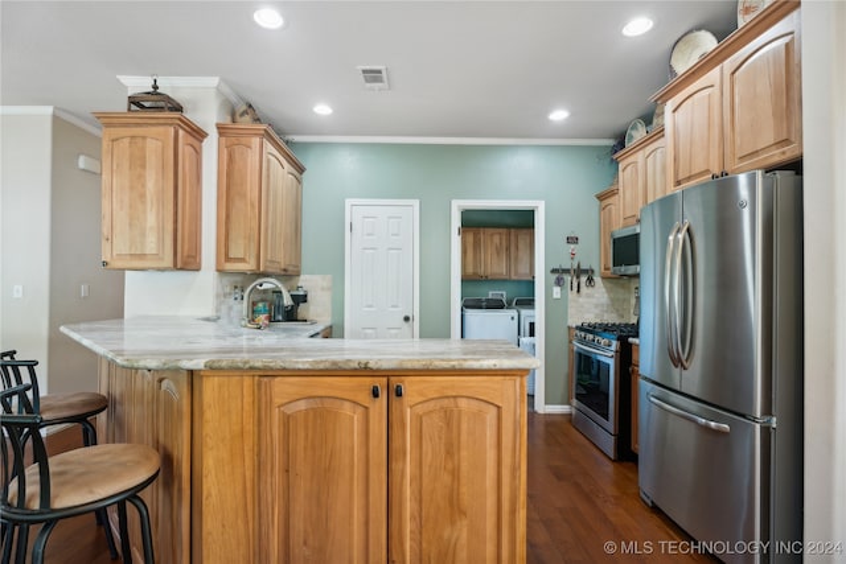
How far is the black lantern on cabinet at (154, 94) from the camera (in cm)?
256.8
